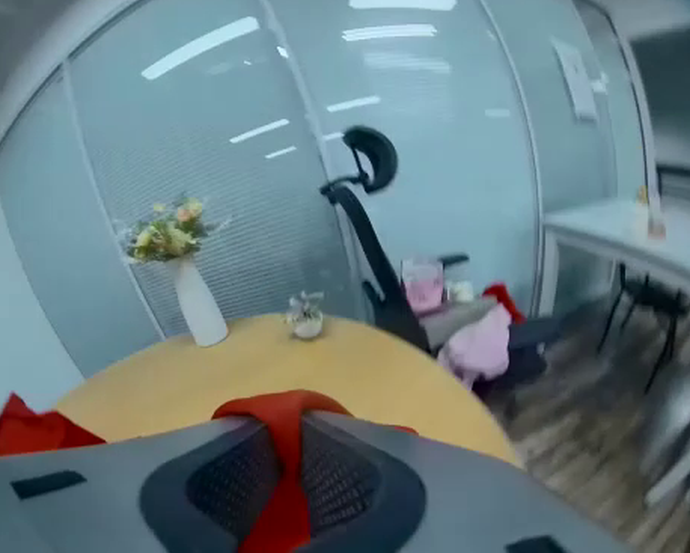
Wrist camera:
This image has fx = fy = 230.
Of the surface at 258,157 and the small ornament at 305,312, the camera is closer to the small ornament at 305,312.
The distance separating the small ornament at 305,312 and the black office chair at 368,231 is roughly 8.3 inches.
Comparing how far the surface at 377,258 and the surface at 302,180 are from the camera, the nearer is the surface at 377,258.
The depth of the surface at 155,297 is 35.7 inches.
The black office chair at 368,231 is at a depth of 18.6 inches.
